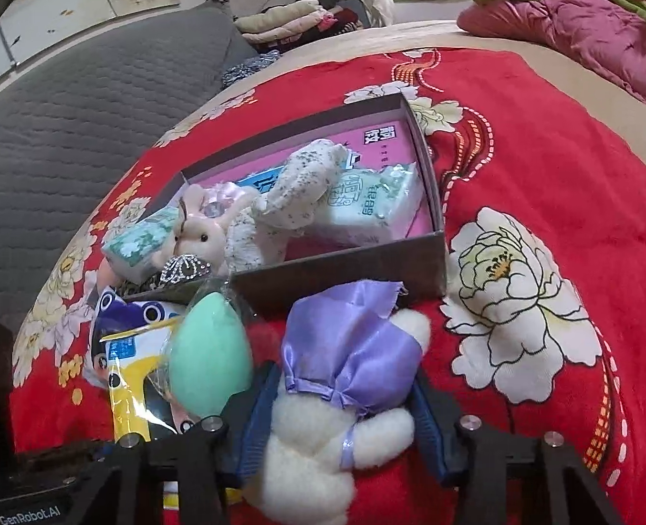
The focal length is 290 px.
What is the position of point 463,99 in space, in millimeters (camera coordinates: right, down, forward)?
(150, -185, 262)

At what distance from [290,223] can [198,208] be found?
0.339 ft

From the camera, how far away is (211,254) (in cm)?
17.1

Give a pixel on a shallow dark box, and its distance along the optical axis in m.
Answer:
(361, 270), 0.127 m

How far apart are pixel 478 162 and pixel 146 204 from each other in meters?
0.430

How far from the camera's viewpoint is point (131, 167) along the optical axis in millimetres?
718

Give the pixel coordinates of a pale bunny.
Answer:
(203, 239)

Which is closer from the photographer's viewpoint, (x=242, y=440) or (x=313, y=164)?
(x=242, y=440)

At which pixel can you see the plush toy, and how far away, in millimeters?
(341, 401), 86 millimeters

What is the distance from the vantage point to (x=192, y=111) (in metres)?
0.971

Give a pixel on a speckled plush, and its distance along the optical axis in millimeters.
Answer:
(298, 182), 125 millimeters

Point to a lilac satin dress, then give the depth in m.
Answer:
(346, 363), 0.092 m

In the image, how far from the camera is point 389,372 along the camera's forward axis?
0.091 meters

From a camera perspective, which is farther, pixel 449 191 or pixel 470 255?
pixel 449 191

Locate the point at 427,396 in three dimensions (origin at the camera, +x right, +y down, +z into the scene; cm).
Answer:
(3.4, 4.3, 8.4)

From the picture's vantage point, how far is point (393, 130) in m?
0.260

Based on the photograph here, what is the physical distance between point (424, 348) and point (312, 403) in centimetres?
5.0

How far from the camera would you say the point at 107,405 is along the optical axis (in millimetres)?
155

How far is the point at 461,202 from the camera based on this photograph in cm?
15.8

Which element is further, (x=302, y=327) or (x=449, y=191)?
(x=449, y=191)

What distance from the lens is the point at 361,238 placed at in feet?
0.494

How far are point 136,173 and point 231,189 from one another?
1.632 ft
